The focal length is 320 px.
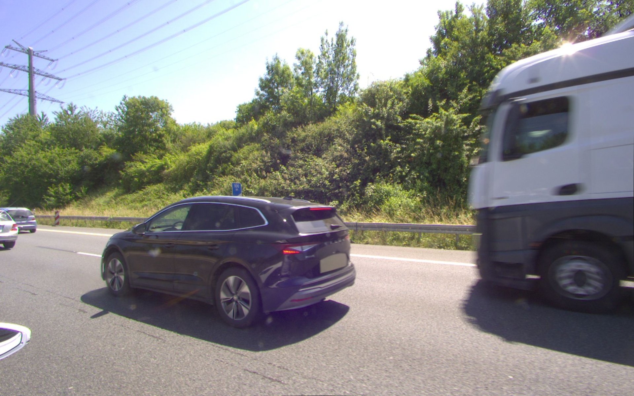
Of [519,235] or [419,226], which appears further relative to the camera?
[419,226]

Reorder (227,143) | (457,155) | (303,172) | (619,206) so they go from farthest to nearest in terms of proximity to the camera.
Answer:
(227,143)
(303,172)
(457,155)
(619,206)

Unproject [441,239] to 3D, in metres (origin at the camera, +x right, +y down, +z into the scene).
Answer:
(4.57, 1.25, 11.89)

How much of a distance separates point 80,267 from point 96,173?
37.1 meters

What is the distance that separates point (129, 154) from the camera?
3634cm

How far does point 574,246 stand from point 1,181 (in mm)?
66353

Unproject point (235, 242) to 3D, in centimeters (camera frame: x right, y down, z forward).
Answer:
(-100, 45, 396)

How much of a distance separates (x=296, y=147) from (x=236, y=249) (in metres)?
18.3

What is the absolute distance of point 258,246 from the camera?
3796 millimetres

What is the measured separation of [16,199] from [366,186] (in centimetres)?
5336

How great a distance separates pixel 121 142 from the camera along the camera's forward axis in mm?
36628

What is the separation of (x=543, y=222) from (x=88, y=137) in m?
53.7

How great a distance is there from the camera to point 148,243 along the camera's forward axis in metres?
4.89

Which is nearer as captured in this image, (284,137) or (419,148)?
(419,148)

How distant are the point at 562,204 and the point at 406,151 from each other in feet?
43.7

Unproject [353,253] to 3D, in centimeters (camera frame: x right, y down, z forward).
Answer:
(50, 65, 445)

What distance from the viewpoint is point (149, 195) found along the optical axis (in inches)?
1112

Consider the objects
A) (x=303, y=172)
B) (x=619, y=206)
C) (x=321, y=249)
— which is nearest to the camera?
(x=321, y=249)

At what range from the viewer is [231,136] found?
29.0 m

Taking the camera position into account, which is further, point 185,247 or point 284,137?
point 284,137

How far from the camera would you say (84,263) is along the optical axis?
8.53 metres

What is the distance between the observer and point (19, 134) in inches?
2005

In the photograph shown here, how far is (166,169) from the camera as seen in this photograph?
3065cm
